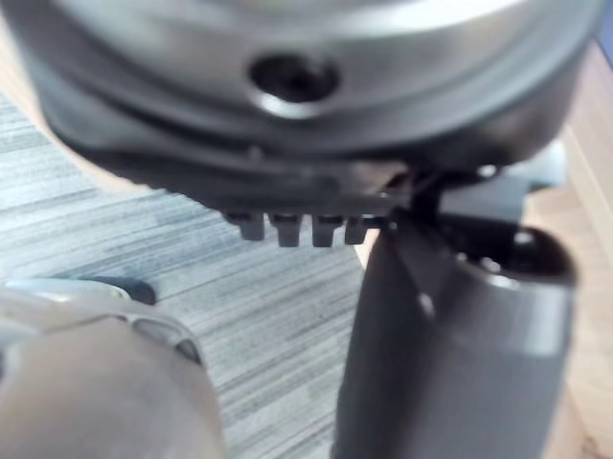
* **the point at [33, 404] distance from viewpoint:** 101 mm
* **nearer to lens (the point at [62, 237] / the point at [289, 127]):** the point at [289, 127]
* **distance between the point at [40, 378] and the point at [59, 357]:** 21 mm
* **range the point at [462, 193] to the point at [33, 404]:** 153 mm
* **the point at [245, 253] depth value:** 572 mm
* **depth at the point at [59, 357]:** 133 mm
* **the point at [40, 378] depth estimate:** 114 mm
